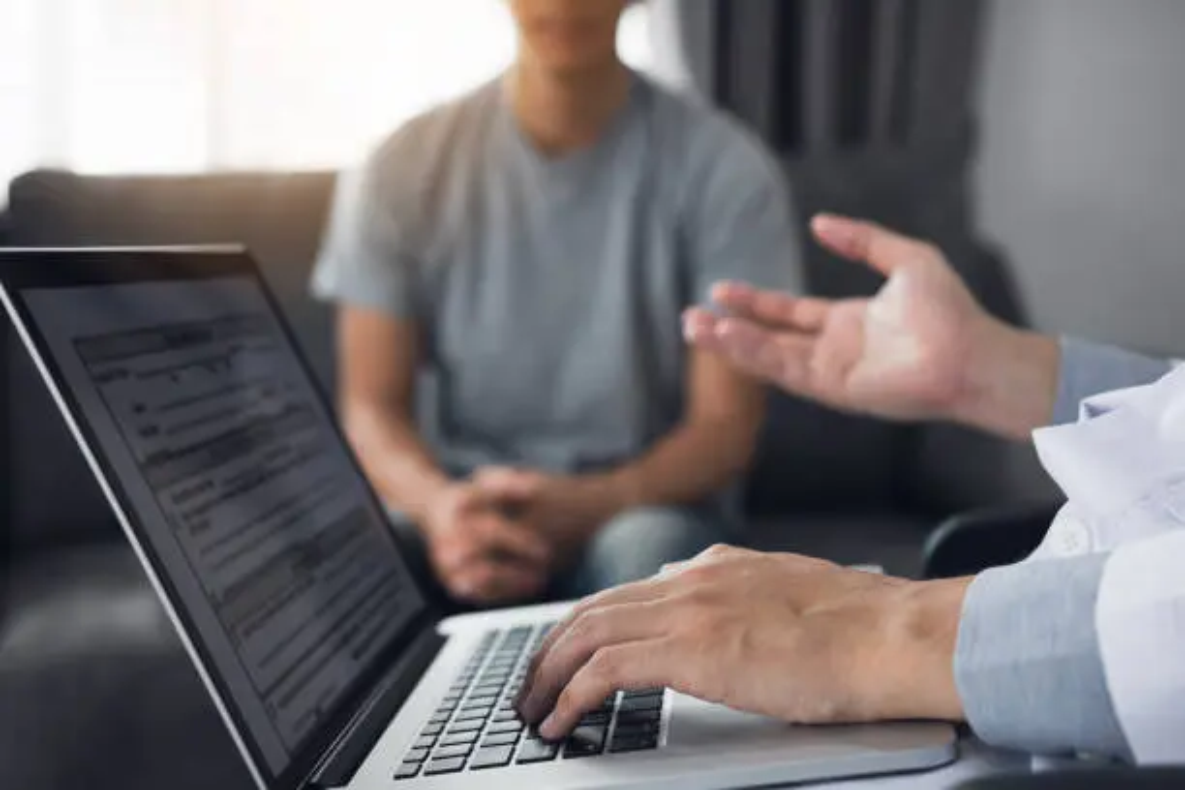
Is the light blue shirt cuff near (1038,661)'s width bigger than 4.3 centimetres?

Yes

Can you tell how far the light blue shirt cuff near (1038,661) is from the camera, in centimeters?

91.9 centimetres.

